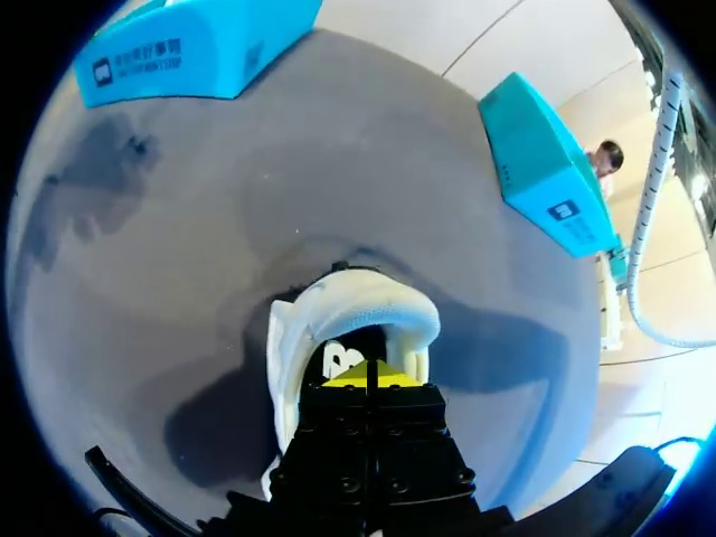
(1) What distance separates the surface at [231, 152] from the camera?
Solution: 17.2 centimeters
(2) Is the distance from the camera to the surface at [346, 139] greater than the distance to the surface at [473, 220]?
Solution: no
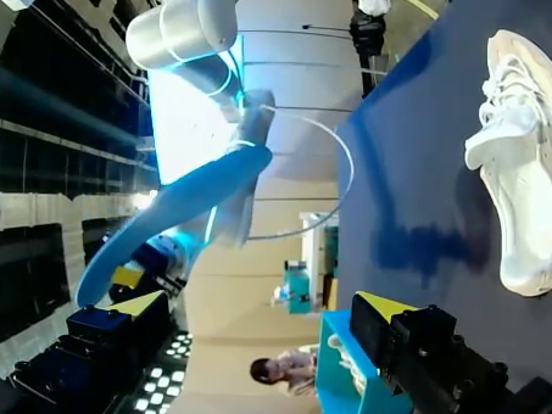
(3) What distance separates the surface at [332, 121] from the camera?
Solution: 217.9 centimeters
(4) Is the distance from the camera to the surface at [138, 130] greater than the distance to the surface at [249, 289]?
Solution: yes
